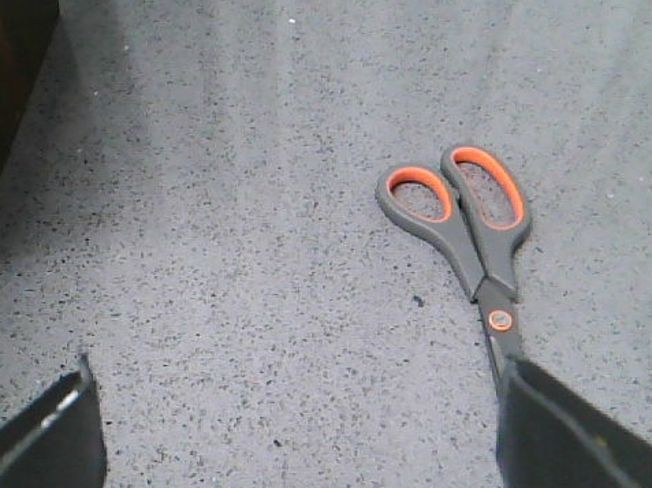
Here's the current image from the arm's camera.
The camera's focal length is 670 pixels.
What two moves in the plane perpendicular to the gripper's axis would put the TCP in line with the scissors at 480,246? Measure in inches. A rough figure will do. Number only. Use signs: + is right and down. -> 4, 2
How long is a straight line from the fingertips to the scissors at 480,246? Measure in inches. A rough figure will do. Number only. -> 10
